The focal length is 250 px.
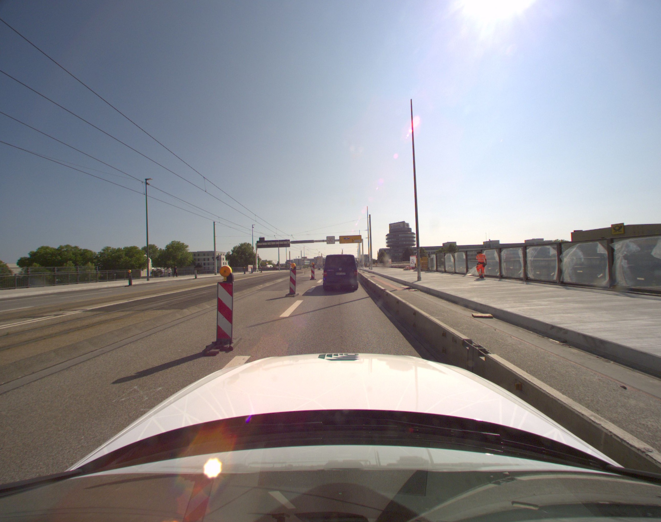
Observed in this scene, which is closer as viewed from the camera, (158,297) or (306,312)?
(306,312)

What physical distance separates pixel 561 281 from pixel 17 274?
38117 millimetres

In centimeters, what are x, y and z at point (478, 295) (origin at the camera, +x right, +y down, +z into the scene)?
(525, 129, 905)

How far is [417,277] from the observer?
18289 millimetres

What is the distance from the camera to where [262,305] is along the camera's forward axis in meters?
8.77

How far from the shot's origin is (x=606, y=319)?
5.15m

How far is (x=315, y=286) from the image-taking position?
15578 millimetres

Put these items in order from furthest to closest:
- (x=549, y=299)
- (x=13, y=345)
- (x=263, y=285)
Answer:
(x=263, y=285) → (x=549, y=299) → (x=13, y=345)

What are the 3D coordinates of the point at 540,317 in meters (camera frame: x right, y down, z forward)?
(4.68, 1.30, 5.63)

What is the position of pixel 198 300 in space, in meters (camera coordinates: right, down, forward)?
(-5.18, 1.51, 9.35)

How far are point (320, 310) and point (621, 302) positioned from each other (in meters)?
8.14

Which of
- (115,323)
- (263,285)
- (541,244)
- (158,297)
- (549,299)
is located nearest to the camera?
(115,323)

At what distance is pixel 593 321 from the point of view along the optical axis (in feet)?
16.6

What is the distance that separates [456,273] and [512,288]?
10000 millimetres

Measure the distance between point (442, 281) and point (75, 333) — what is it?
1539 cm

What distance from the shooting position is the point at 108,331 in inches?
199

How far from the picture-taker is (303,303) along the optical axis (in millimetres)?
9315

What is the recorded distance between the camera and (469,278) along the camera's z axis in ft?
50.3

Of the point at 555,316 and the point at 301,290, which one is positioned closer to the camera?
the point at 555,316

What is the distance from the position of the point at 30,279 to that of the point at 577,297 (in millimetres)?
37495

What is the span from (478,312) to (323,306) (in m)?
4.87

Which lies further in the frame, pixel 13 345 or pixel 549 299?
pixel 549 299

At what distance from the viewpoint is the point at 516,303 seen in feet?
23.8
